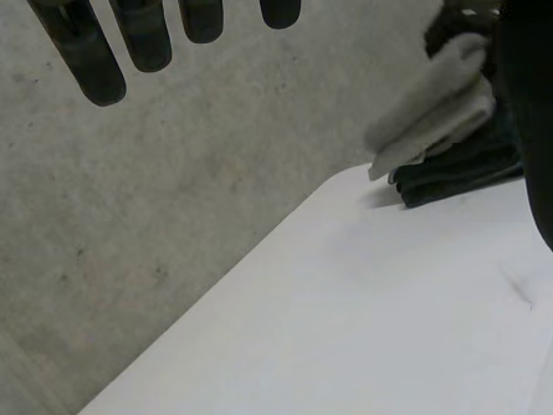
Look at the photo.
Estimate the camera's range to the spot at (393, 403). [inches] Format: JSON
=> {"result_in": 13.9}
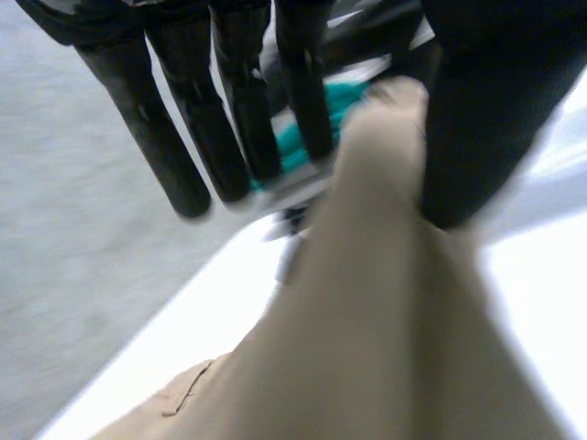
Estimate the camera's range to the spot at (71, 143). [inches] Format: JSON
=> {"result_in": 26.8}
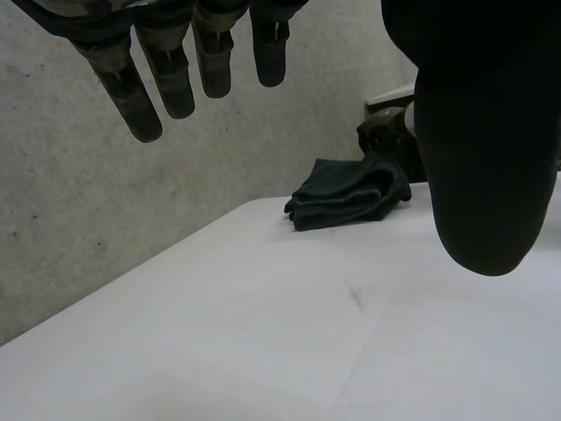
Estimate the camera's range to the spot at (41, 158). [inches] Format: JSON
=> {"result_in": 23.0}
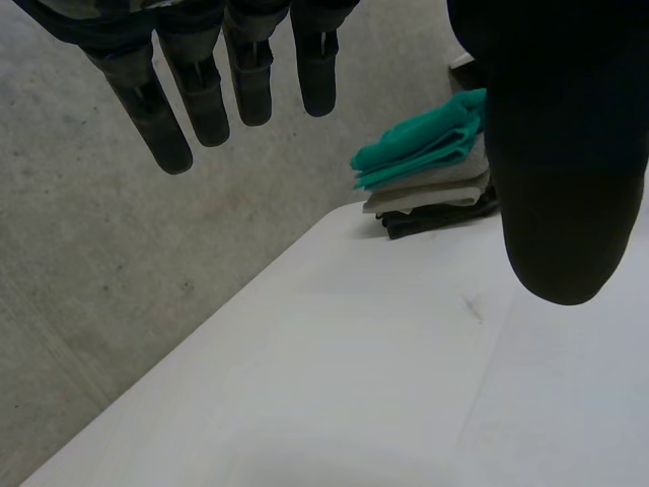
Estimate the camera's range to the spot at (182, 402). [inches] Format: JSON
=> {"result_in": 20.2}
